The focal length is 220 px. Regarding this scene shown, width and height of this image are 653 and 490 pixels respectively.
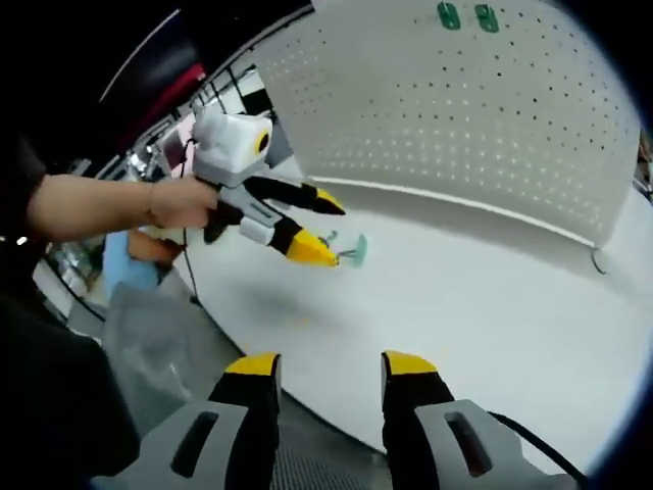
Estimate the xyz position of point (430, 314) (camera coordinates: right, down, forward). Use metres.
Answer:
(0.114, 0.071, 0.223)

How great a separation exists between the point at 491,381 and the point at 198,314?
1.495 ft

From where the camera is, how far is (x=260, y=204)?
198 mm

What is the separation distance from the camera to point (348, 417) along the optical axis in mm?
173

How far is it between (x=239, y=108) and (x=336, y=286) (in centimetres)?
551.2

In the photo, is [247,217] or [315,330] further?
[315,330]

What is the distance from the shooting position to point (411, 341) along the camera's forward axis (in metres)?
0.21

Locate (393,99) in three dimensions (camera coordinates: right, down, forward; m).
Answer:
(0.097, -0.237, 0.262)

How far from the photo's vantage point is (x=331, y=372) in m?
0.21

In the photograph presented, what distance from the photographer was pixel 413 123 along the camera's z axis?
0.28 metres

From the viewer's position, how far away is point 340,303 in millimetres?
272

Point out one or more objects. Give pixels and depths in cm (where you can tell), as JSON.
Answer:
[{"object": "thin ring", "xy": [600, 260]}, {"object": "white pegboard mounting plate", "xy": [480, 123], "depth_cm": 20.6}, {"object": "loose green hook", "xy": [353, 251], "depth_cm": 32.4}]

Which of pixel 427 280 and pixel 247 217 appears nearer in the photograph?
pixel 247 217

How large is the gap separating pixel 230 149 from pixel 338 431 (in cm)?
29.3

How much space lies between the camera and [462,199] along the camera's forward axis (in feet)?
1.05

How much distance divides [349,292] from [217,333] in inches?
8.83

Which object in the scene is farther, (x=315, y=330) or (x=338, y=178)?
(x=338, y=178)

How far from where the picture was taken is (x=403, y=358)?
9.0 centimetres
